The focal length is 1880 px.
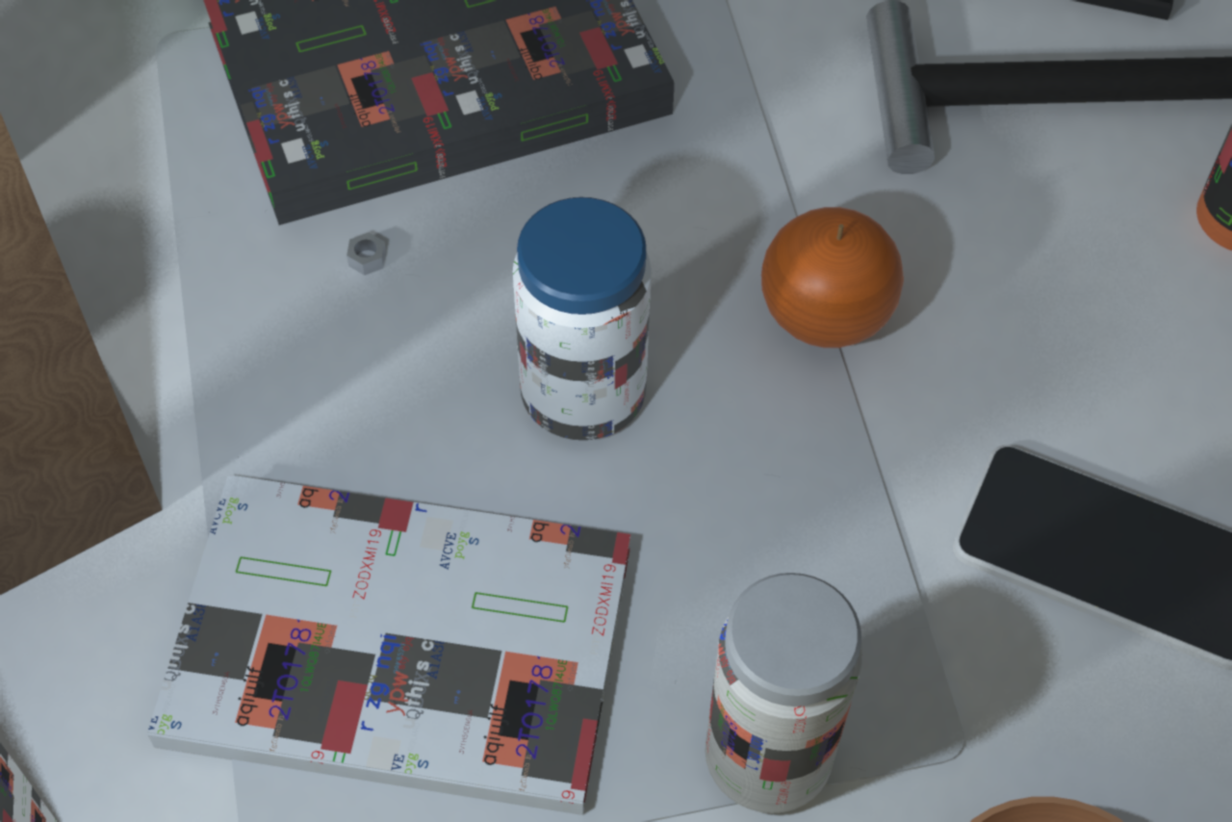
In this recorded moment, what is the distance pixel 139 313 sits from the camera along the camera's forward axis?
1.020 m

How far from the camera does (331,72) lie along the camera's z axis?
107.2 centimetres

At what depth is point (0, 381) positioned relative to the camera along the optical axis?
0.809m

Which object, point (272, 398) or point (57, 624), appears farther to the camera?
point (272, 398)

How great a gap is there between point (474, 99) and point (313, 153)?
9.6cm

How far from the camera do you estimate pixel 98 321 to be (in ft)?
3.335

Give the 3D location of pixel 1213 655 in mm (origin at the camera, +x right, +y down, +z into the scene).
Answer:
(289, 119, 910)

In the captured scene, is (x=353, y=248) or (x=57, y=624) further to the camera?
(x=353, y=248)

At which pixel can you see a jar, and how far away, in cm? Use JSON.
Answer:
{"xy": [782, 691], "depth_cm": 75.6}

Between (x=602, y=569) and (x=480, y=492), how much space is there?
83 mm

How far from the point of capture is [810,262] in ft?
3.144

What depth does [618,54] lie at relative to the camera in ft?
3.547

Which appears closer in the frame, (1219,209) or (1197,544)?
(1197,544)

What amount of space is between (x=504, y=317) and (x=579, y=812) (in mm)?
283

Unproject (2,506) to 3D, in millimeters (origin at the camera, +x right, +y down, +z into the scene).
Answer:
(-286, 45, 876)

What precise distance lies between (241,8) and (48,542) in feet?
1.160

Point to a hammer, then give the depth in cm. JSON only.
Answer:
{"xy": [1011, 84], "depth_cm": 108.3}

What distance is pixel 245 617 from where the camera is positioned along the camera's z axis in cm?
90.4

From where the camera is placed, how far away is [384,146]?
3.423 ft
